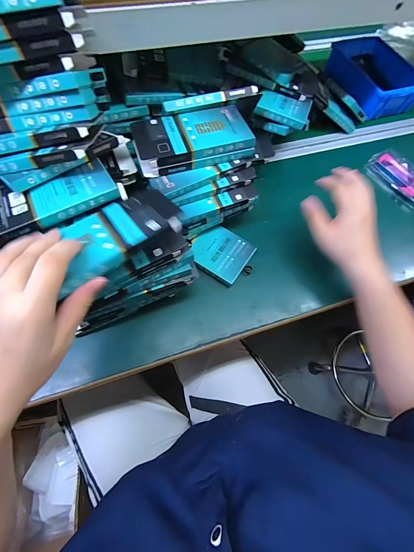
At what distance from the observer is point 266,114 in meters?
0.41

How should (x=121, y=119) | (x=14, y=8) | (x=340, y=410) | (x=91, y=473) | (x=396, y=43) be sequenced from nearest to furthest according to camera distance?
(x=14, y=8) < (x=121, y=119) < (x=91, y=473) < (x=396, y=43) < (x=340, y=410)

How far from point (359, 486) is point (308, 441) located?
0.06 metres

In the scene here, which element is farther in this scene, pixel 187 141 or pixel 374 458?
pixel 187 141

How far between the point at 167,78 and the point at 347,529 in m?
0.54

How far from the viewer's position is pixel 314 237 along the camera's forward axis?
0.36 m

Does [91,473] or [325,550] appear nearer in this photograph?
[325,550]

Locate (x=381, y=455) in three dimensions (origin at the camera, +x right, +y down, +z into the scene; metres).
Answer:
(0.144, 0.148, 0.210)

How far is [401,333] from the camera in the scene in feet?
1.02

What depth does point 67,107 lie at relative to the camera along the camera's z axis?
0.26m

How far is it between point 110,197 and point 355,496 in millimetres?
335

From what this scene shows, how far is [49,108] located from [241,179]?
235mm

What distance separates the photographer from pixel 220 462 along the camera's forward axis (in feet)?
0.81

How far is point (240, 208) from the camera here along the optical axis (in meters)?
0.38

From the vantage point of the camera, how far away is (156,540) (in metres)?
0.20

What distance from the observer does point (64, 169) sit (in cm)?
29.1

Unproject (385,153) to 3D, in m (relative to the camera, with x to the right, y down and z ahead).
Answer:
(0.343, -0.235, 0.489)

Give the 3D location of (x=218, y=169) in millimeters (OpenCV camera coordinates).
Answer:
(15, -145, 347)

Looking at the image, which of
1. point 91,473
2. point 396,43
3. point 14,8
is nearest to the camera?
point 14,8

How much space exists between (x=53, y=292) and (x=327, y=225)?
0.33 meters

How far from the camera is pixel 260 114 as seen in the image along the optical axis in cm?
41.3

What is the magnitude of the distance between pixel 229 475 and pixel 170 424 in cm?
34.3

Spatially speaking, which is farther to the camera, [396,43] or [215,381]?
[396,43]
